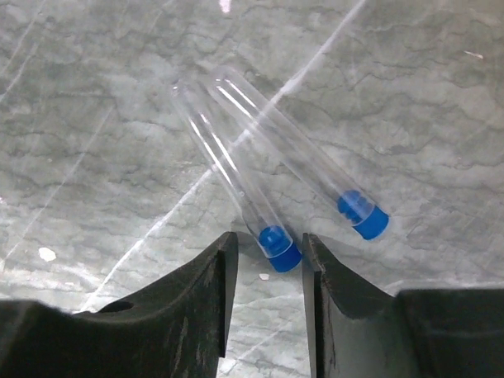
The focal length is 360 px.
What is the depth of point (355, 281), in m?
0.092
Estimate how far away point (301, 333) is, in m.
0.171
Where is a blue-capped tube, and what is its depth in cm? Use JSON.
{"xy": [268, 230], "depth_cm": 14.8}
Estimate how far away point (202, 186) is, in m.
0.145
